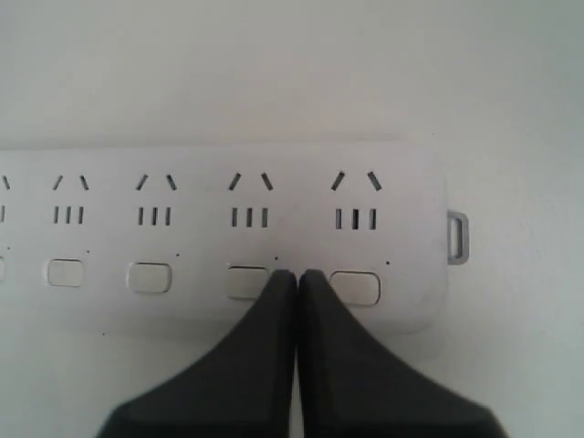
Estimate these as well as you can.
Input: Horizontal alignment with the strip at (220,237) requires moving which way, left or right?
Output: left
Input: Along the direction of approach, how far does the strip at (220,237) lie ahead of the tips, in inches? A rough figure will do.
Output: 2
